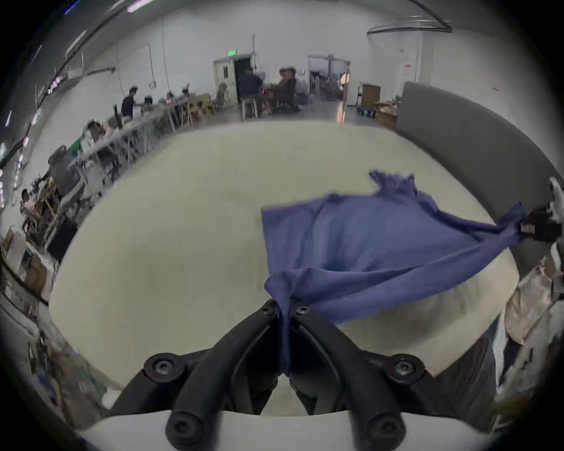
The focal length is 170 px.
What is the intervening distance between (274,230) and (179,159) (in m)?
0.665

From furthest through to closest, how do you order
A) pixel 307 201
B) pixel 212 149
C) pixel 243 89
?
pixel 243 89
pixel 212 149
pixel 307 201

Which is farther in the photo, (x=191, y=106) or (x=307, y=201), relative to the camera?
(x=191, y=106)

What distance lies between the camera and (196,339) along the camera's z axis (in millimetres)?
208

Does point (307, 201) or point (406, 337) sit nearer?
point (406, 337)

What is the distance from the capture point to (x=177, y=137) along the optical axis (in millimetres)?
1005

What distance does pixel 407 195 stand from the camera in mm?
411

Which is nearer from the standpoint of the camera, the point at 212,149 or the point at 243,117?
the point at 212,149

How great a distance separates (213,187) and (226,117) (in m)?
4.355

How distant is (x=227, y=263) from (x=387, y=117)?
16.134 feet

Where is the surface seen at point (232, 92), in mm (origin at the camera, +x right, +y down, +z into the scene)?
(-1835, -4933, 4700)

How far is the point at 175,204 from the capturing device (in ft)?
1.437

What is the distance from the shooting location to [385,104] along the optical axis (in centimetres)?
319.7

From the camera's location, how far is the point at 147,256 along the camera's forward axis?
1.026ft

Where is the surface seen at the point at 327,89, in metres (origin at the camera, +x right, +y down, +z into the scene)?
(1.818, -5.543, 5.177)

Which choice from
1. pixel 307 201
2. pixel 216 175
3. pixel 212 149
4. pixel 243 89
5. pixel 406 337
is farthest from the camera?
pixel 243 89

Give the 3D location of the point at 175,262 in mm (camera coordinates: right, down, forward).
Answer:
(-228, 78, 306)

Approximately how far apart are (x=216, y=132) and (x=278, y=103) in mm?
3499

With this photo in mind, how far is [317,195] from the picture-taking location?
0.446 m

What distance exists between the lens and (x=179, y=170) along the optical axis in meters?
0.592

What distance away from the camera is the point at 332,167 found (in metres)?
0.560

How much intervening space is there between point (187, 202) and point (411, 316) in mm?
615

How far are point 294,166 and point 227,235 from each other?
0.348 meters
